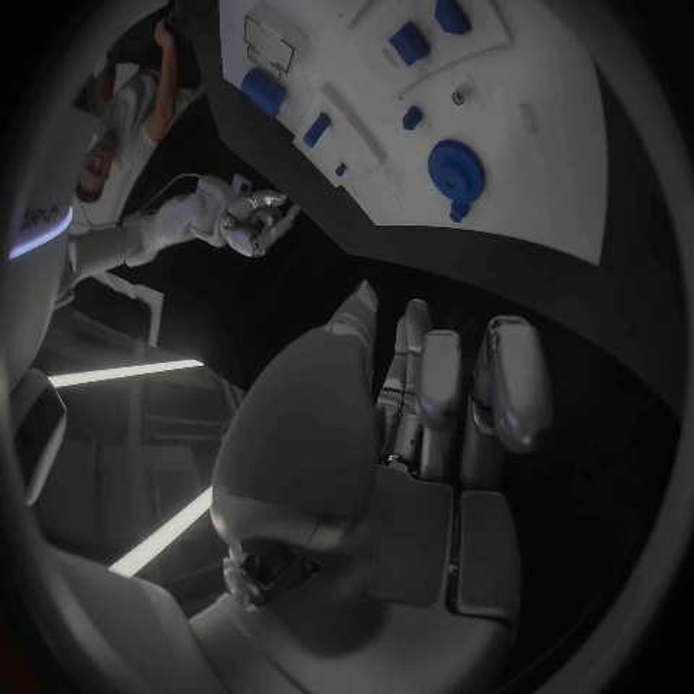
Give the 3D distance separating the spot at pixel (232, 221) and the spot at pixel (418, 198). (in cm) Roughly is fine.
31cm
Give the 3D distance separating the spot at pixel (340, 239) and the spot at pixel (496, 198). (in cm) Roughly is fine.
57cm
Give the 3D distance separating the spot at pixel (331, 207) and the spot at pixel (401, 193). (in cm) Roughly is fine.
27cm
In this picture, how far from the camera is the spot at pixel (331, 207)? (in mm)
466mm
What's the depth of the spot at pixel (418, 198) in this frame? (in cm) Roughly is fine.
24cm
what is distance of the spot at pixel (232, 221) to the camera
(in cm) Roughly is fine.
28cm
